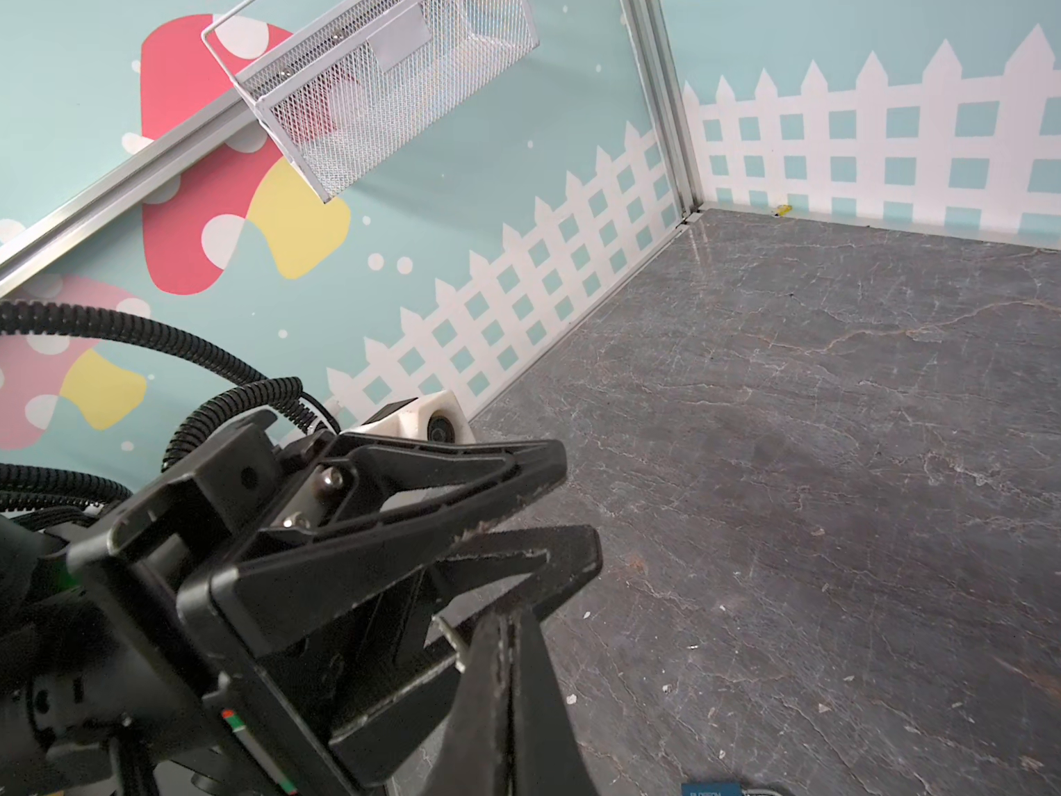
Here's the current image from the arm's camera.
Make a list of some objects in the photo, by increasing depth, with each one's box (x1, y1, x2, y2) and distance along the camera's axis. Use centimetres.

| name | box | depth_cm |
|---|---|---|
| yellow object | [60, 349, 147, 430] | 50.4 |
| yellow object | [247, 159, 351, 279] | 53.8 |

